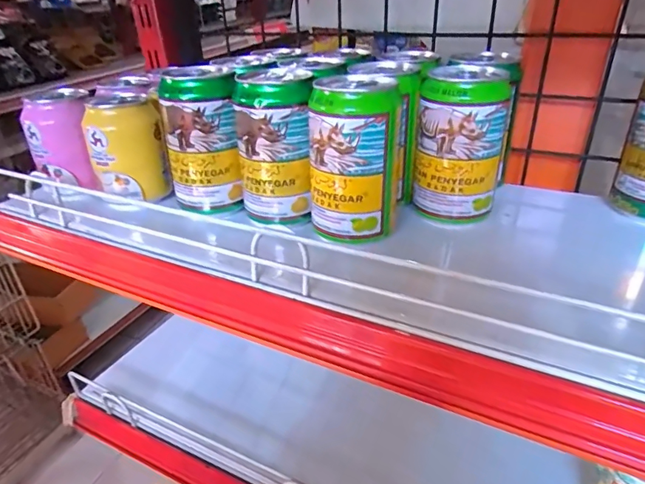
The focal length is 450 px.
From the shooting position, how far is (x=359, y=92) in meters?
0.301

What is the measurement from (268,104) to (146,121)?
13.5 centimetres

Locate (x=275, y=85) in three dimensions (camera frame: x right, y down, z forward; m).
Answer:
(-0.034, -0.112, 0.326)

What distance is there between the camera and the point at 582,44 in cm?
38.7

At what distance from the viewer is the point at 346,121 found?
0.959 ft

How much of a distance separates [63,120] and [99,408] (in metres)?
0.332

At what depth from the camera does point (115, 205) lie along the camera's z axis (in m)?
0.415

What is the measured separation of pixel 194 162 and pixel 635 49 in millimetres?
400

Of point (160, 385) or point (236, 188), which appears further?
point (160, 385)

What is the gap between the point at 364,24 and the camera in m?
0.483

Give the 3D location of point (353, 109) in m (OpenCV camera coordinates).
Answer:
(0.021, -0.088, 0.301)

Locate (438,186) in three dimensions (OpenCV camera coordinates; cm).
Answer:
(8.9, -4.3, 35.0)

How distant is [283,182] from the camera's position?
0.346 metres

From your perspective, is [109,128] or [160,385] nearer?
[109,128]

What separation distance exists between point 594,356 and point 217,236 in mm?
294

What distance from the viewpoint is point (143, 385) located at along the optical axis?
21.63 inches

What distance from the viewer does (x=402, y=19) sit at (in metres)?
0.482

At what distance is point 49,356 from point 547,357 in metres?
1.321

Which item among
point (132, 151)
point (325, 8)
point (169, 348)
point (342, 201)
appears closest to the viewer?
point (342, 201)

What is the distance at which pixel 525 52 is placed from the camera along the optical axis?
0.423 metres

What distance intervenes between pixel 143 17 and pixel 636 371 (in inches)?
22.36

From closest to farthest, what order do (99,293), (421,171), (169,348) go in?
(421,171), (169,348), (99,293)

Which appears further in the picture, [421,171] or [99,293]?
[99,293]
